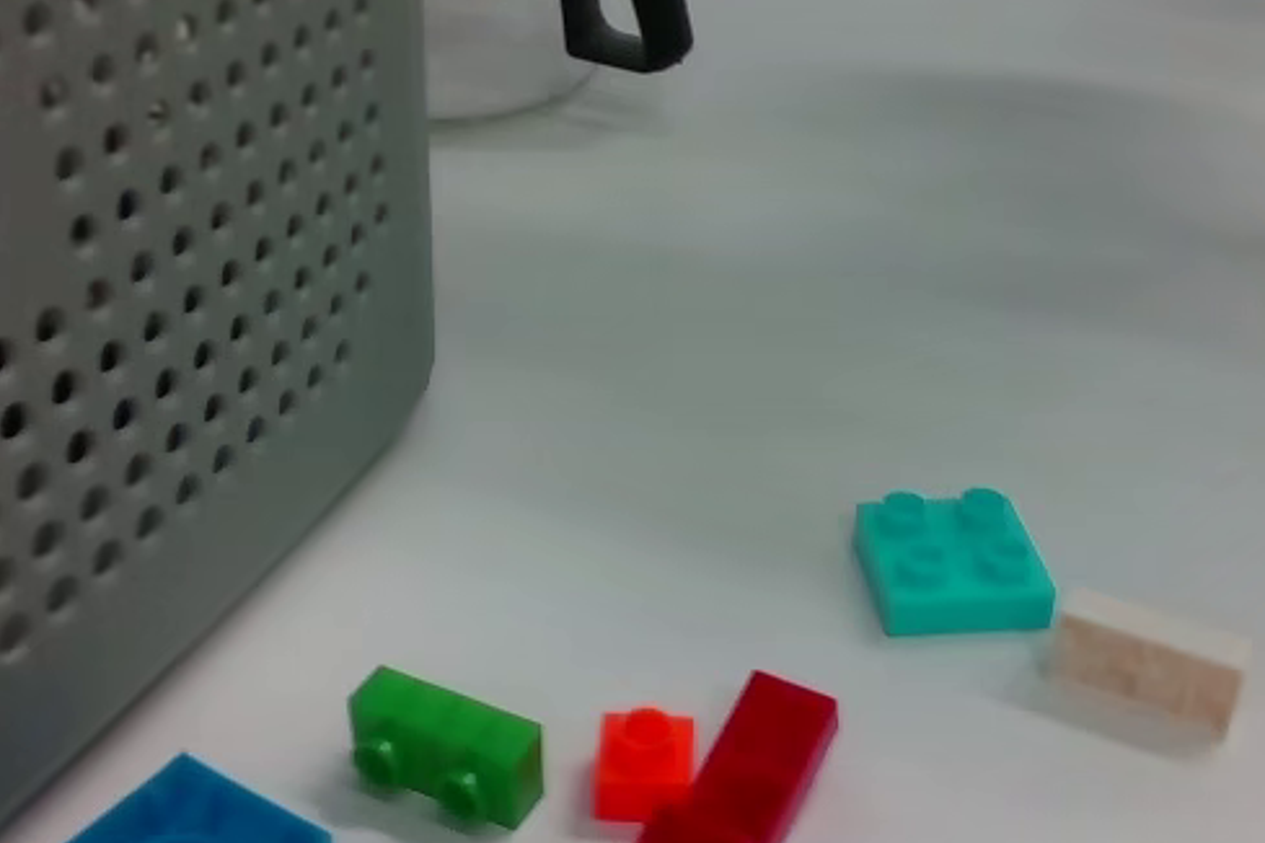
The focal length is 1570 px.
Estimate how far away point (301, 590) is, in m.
0.305
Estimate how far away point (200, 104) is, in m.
0.250
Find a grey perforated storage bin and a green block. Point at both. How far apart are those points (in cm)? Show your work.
Grey perforated storage bin: pixel (140, 226), depth: about 24.0 cm
Green block: pixel (433, 743), depth: about 25.2 cm
Gap in the image plane: about 9.2 cm
Depth gap = 25.2 - 24.0 = 1.2 cm
Distance = sqrt(gap in the image plane^2 + depth gap^2) = sqrt(9.2^2 + 1.2^2) = 9.3 cm
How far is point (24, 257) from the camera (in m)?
0.218
